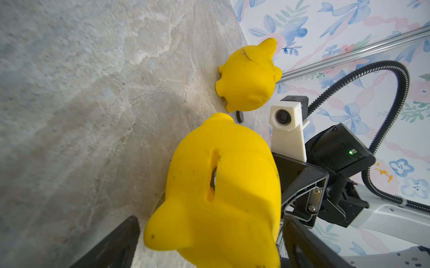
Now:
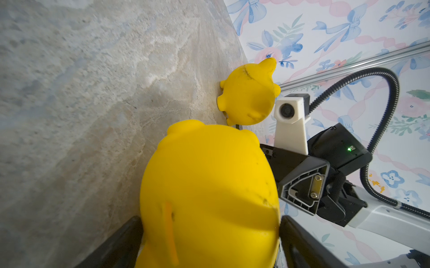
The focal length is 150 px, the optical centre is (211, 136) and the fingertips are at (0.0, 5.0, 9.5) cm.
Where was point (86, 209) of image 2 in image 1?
[70, 181]
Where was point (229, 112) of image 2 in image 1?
[228, 98]
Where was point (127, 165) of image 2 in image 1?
[115, 141]
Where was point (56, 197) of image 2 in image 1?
[36, 167]
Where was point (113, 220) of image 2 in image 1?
[100, 195]
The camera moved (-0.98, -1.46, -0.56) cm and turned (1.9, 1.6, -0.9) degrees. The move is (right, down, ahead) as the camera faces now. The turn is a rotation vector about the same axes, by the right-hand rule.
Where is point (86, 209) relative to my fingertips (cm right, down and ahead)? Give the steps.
Match in image 1: (70, 181)
Lens distortion: small
Corrected for the turn = (70, 181) rotated by (-1.9, -1.6, 0.9) degrees = (60, 185)
Disparity in x = 60 - 86 = -26 px
Pixels from centre = 60 - 211 = -151 px
Depth = (focal length * move right - pixels from centre * move ahead) / disparity = (150 * (-0.98) - (-151) * (-0.56)) / (-26) = (-147 - 84.56) / (-26) = -231.56 / (-26) = 8.9 cm
Right of the camera ≈ -7.5 cm
Down from the camera ≈ 4.0 cm
From the fingertips = (right, down, depth) - fingertips = (-7.5, 4.0, 8.9) - (0.0, 5.0, 9.5) = (-7.5, -1.0, -0.6) cm
Between the fingers? no
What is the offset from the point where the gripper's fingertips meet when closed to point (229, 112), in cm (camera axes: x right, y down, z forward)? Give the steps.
Match in image 1: (228, 98)
Lens distortion: small
Corrected for the turn = (228, 98) rotated by (-1.9, -1.6, 0.9) degrees = (224, 104)
Disparity in y = 104 - 112 = -8 px, too small to triangulate
Estimated depth ≈ 28.8 cm
Right of the camera ≈ 3.4 cm
Down from the camera ≈ -4.3 cm
From the fingertips = (right, down, depth) - fingertips = (3.4, -4.3, 28.8) - (0.0, 5.0, 9.5) = (3.4, -9.3, 19.3) cm
Between the fingers? no
